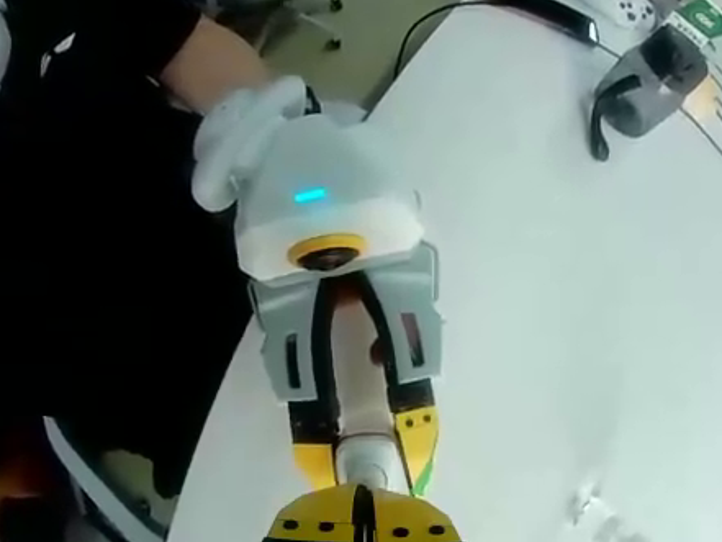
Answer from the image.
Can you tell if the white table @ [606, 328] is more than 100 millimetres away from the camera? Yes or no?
yes
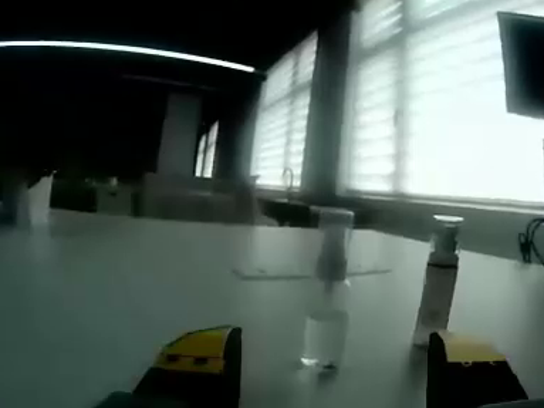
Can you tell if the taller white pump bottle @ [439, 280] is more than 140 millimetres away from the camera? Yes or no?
yes
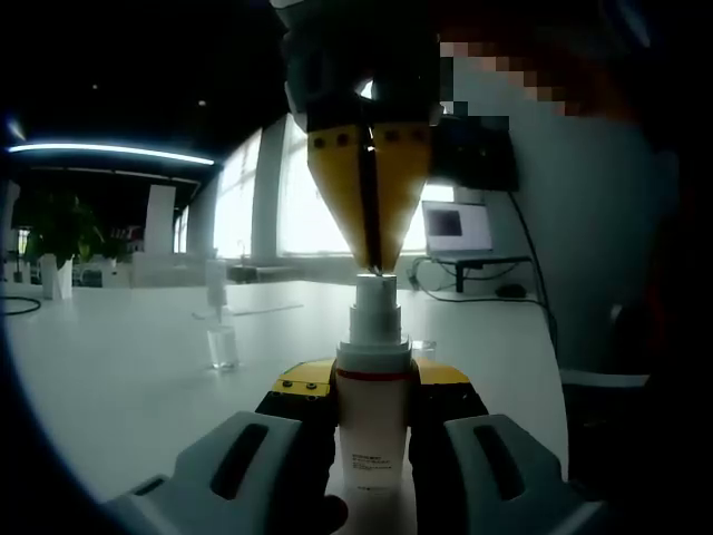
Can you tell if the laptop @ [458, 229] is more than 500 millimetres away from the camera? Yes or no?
yes
